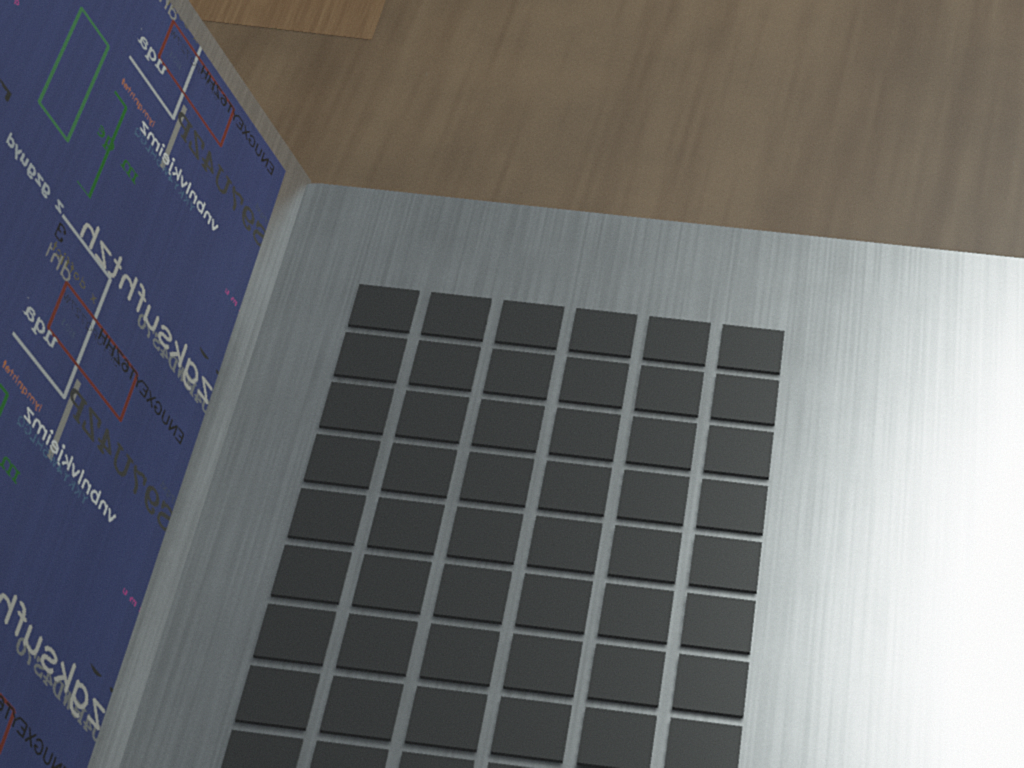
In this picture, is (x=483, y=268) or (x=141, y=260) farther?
(x=483, y=268)

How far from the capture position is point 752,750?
1.949 feet

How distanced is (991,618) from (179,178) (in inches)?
8.91

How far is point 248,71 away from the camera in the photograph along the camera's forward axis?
793 millimetres

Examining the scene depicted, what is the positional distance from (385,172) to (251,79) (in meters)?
0.06

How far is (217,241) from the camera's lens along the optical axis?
68.4 cm

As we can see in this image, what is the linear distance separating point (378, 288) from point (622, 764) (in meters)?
0.17

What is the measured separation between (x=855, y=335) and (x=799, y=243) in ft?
0.13

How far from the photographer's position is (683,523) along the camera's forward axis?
0.64 m

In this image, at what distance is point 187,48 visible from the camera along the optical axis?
2.282 ft

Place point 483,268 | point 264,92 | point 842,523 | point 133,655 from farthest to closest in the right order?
1. point 264,92
2. point 483,268
3. point 842,523
4. point 133,655

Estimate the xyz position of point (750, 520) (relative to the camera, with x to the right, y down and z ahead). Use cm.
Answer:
(5.7, 3.3, 64.4)

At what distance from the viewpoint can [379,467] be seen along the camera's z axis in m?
0.66

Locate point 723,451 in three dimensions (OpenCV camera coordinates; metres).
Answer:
(0.052, 0.017, 0.661)

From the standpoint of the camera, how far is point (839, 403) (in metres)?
0.68

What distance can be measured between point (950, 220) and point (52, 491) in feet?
0.92

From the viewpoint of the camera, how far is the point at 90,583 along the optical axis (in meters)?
0.59

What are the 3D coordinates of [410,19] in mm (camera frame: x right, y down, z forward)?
(-31, -110, 814)

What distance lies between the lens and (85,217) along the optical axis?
0.63 m

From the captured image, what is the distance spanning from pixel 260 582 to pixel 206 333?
0.238 ft

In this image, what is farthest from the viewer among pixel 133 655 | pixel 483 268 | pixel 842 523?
pixel 483 268

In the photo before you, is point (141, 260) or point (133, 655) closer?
point (133, 655)
